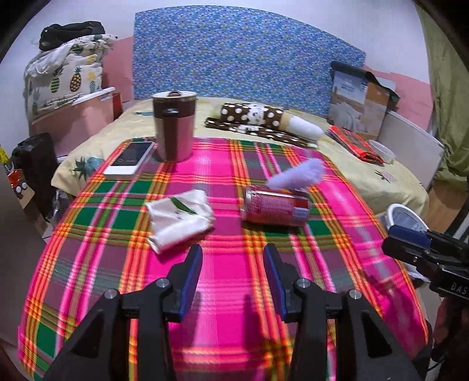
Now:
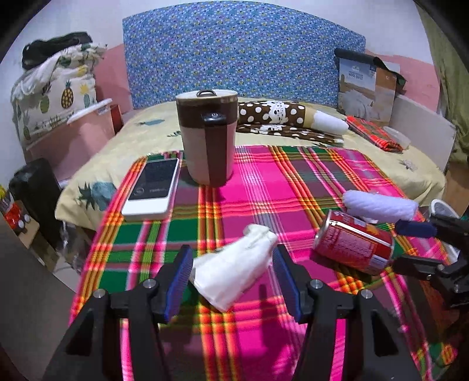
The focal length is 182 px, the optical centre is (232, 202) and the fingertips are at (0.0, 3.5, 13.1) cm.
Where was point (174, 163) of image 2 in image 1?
[149, 144]
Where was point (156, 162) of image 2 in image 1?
[137, 143]
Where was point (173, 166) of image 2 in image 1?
[148, 146]
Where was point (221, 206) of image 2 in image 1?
[172, 175]
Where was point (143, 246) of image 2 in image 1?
[112, 194]
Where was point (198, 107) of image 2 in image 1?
[164, 103]
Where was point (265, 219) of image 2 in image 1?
[201, 187]
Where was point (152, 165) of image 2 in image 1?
[133, 145]
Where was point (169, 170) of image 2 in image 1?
[144, 149]
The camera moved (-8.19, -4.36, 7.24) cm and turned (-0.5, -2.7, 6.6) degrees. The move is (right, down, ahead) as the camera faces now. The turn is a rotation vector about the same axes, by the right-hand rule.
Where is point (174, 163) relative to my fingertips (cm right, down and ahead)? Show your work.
Same point in image 1: (149, 144)
Lens distortion: too large to triangulate
Depth ~ 30.1 cm
Right of the camera ~ -10.0 cm
Down from the camera ~ -6.7 cm
Offset = (right, down, depth) - fingertips = (-10.0, -6.7, 30.1) - (0.0, 3.5, 13.1) = (-10.0, -10.2, 17.0) cm
If I closed now, would that point be between the fingertips? no
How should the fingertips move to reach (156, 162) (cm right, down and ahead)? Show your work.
Same point in image 1: (137, 143)
Lens distortion: too large to triangulate
Depth ~ 30.8 cm
Right of the camera ~ -14.0 cm
Down from the camera ~ -7.3 cm
Offset = (right, down, depth) - fingertips = (-14.0, -7.3, 30.8) - (0.0, 3.5, 13.1) = (-14.0, -10.8, 17.7) cm
If I closed now, would that point be between the fingertips? no
